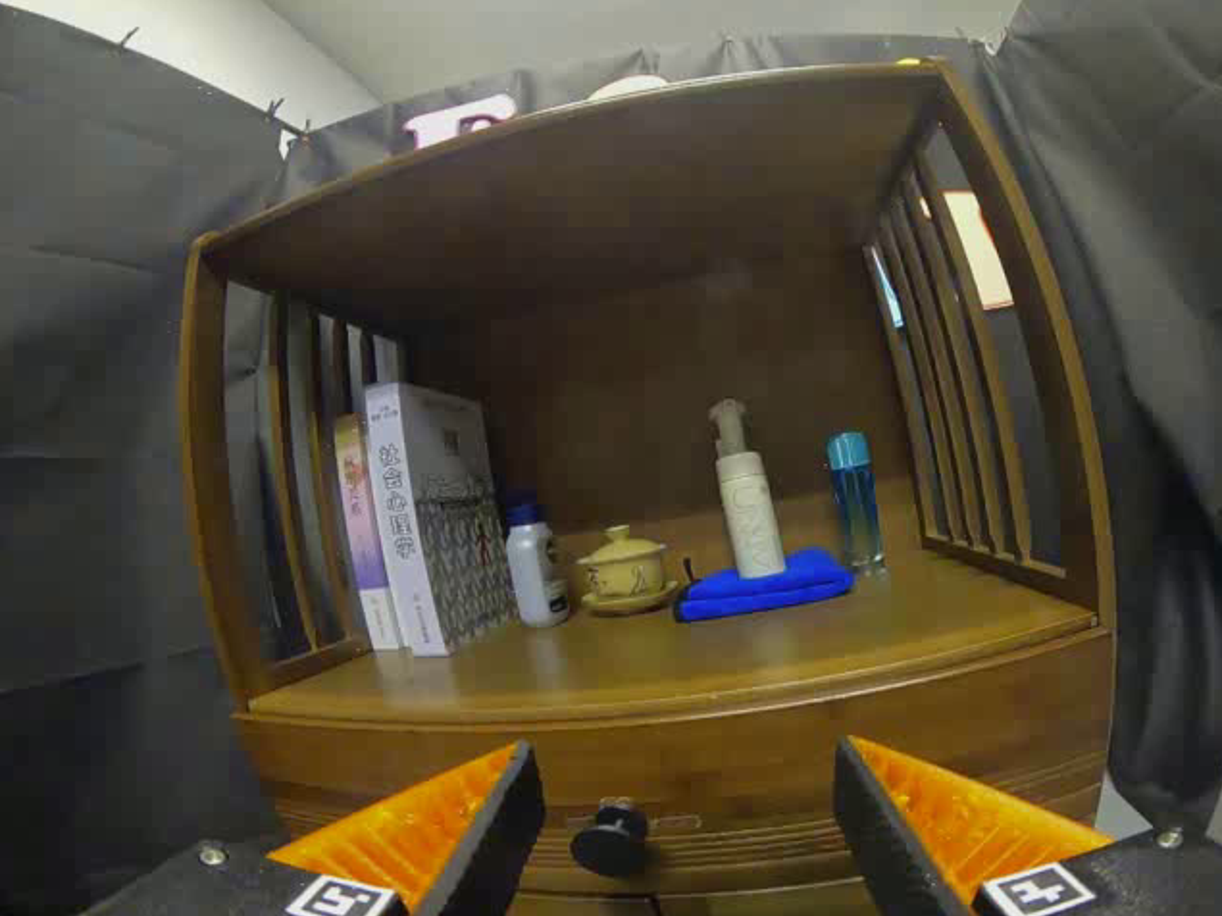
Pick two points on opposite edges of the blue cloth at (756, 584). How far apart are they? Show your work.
True size ≈ 12.8 cm
Edges: (685, 597), (846, 568)
Apparent size = sqrt((846 - 685)^2 + (597 - 568)^2) = 164 px
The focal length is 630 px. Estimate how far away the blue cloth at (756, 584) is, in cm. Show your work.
Depth = focal length * true size / apparent size = 630 * 12.8 / 164 = 49.2 cm
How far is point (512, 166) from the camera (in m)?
0.355
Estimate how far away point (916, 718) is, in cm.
27.0
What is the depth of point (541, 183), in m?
0.386
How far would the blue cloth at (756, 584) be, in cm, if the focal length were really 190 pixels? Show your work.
Depth = focal length * true size / apparent size = 190 * 12.8 / 164 = 14.8 cm
